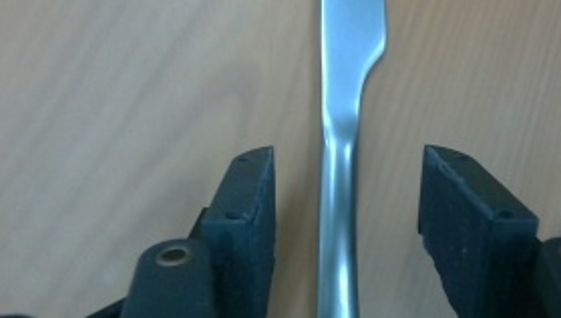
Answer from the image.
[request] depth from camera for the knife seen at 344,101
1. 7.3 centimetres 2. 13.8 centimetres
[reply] 2
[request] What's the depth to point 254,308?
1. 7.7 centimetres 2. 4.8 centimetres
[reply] 1
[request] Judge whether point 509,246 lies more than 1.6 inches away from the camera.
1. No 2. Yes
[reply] 2
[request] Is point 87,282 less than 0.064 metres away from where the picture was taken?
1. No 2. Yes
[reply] 1
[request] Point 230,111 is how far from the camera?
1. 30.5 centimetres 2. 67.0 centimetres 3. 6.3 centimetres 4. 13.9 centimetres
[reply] 4
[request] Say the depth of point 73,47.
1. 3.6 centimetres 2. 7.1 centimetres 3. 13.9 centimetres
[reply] 3
